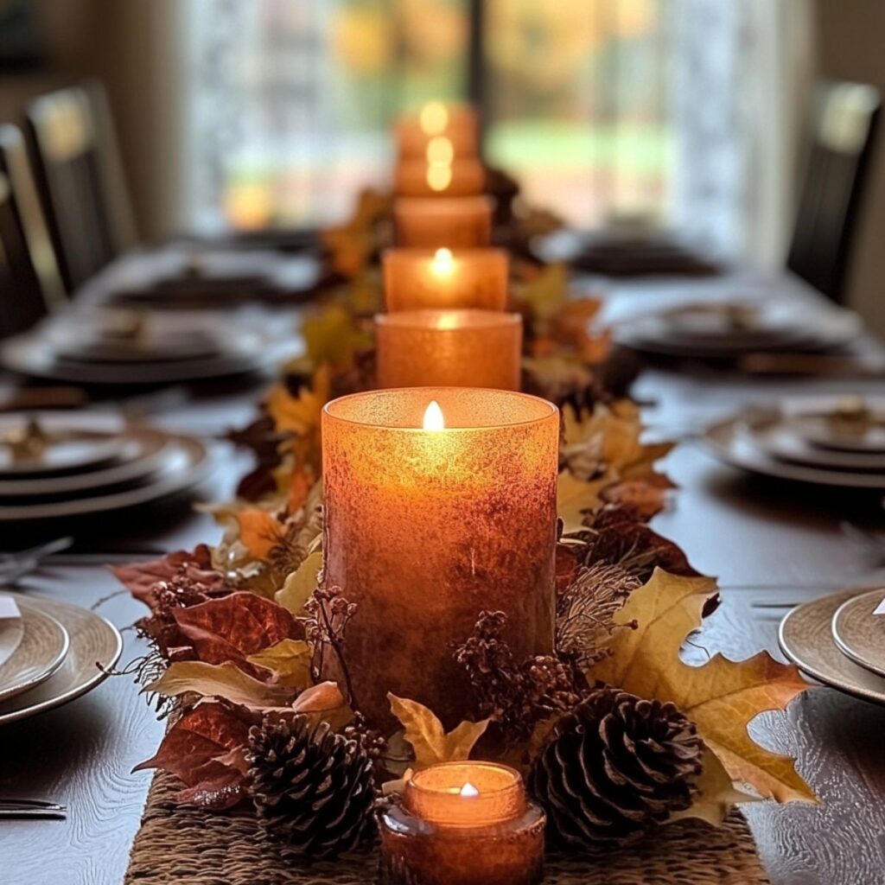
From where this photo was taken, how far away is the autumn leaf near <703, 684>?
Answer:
Roughly 1078 mm from the viewpoint.
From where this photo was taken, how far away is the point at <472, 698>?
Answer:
Roughly 1074 mm from the viewpoint.
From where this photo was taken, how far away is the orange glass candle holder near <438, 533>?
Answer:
Roughly 1061 mm from the viewpoint.
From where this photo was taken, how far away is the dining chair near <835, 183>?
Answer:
Roughly 3569 mm from the viewpoint.
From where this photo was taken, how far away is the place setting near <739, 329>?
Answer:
Roughly 2578 mm from the viewpoint.
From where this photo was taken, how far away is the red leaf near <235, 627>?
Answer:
Roughly 1151 mm from the viewpoint.
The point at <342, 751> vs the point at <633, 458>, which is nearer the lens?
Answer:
The point at <342, 751> is the nearer one.
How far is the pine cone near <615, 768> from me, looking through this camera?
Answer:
1033 mm or so.
